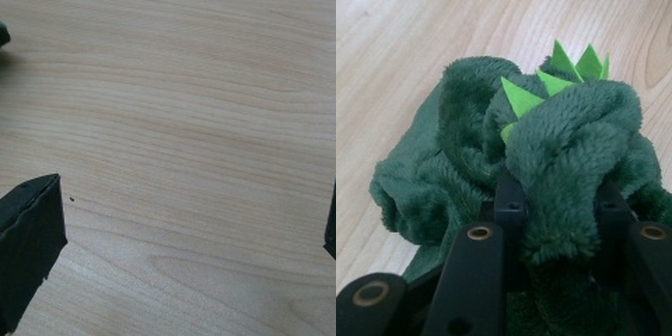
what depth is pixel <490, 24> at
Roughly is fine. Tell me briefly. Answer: I'd estimate 23 centimetres.
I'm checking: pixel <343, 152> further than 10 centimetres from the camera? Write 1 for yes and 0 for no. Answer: 1
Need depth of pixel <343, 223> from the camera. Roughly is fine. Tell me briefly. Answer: Close to 20 centimetres.
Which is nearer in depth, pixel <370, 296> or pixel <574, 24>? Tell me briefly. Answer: Pixel <370, 296> sits closer.
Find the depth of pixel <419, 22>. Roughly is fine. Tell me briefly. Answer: Its depth is about 23 centimetres.
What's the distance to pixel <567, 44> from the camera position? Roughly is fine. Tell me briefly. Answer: Its depth is about 22 centimetres.
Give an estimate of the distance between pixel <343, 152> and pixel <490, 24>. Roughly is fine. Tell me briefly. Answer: Best guess: 14 centimetres.
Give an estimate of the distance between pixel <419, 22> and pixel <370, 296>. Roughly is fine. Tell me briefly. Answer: approx 22 centimetres
